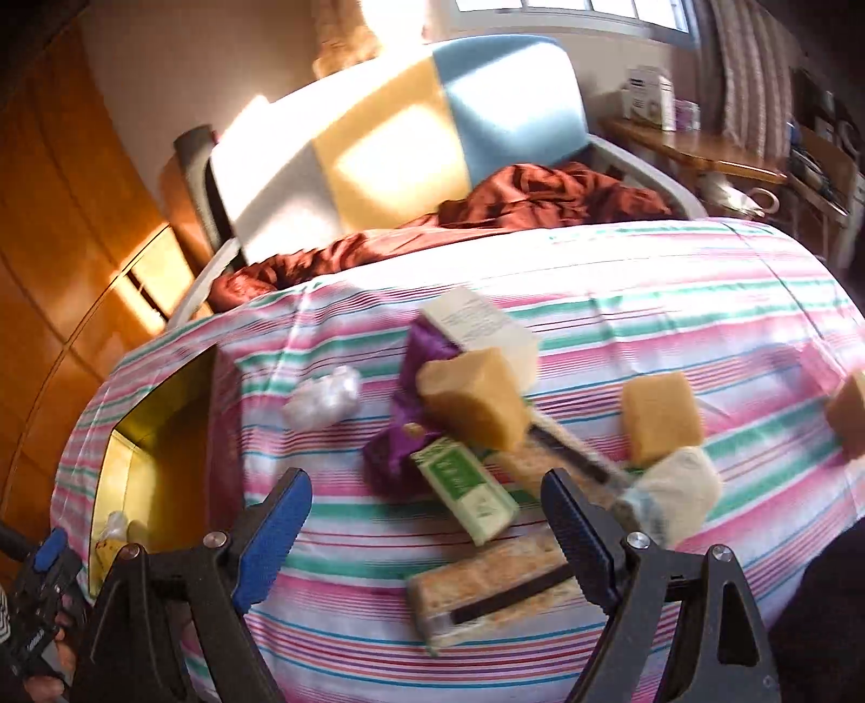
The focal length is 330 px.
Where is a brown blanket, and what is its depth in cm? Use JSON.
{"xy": [514, 200], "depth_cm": 49.1}
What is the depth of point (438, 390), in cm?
20.7
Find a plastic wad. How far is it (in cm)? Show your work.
Position in the image: (325, 398)
Edge pixels: (314, 378), (333, 424)
Apparent size = √((333 − 314)² + (424 − 378)²) = 50 px
Physical size ≈ 4.2 cm
Distance from the camera = focal length × physical size / apparent size = 330 × 4.2 / 50 = 27.7 cm
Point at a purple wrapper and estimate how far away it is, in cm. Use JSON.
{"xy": [400, 433], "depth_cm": 22.4}
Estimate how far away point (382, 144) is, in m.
0.727
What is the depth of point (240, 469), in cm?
27.2
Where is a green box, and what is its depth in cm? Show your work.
Position in the image: (465, 487)
Edge pixels: (443, 503), (486, 470)
Apparent size = √((486 − 443)² + (503 − 470)²) = 54 px
Physical size ≈ 3.3 cm
Distance from the camera = focal length × physical size / apparent size = 330 × 3.3 / 54 = 20.2 cm
